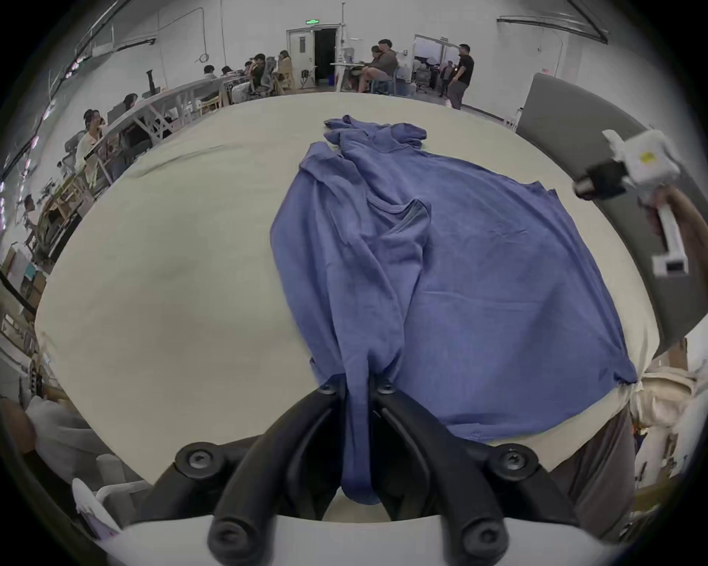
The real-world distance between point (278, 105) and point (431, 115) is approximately 59.1 cm.
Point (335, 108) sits 53.4 cm from the camera.
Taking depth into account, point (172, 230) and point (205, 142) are 38.4 cm apart.
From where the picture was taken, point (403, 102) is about 70.6 cm away.
